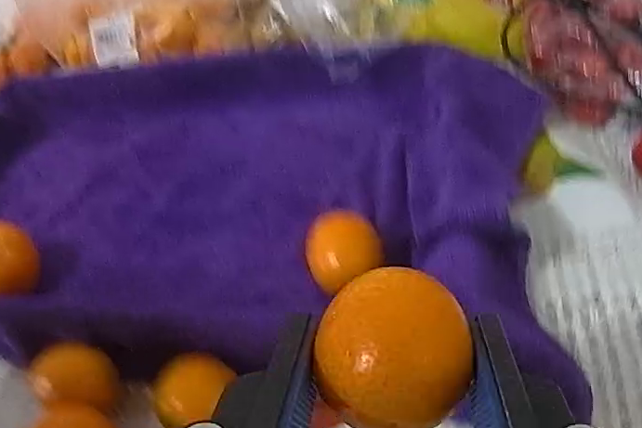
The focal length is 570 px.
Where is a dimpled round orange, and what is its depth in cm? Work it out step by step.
Position in the image: (392, 352)
Edge pixels: (313, 352), (474, 352)
Apparent size = 474 - 313 = 161 px
Actual size: about 3.0 cm
Distance from the camera = focal length * actual size / apparent size = 570 * 3.0 / 161 = 10.6 cm
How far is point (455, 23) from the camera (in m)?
0.377
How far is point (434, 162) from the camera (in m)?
0.277
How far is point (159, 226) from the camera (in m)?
0.284
